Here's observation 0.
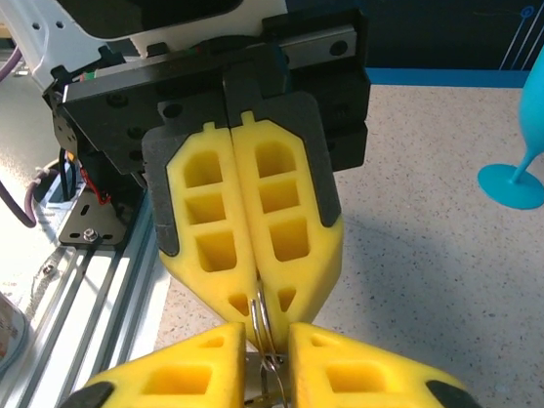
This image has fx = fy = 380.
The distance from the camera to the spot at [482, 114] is 56 centimeters.
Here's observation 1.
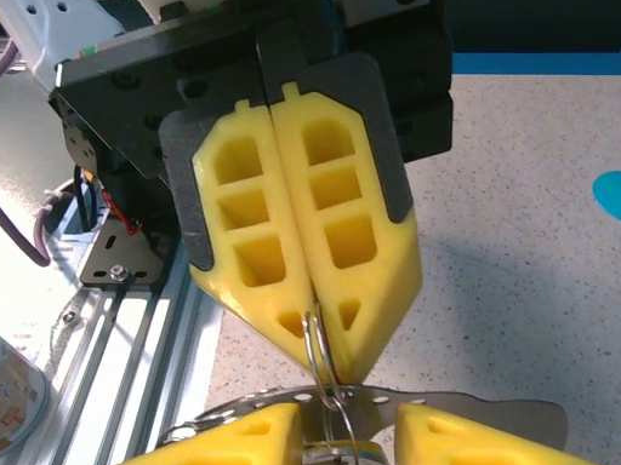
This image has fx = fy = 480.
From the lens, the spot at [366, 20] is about 13 centimeters away.
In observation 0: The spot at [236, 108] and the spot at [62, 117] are 29 centimeters apart.
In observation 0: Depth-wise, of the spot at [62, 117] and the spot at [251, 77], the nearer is the spot at [251, 77].
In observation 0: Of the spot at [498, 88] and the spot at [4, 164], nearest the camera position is the spot at [4, 164].
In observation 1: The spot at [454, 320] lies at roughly 36 centimeters from the camera.
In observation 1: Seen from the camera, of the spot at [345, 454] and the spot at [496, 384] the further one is the spot at [496, 384].
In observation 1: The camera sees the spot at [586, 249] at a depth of 40 centimeters.
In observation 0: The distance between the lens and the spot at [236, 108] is 11 centimeters.
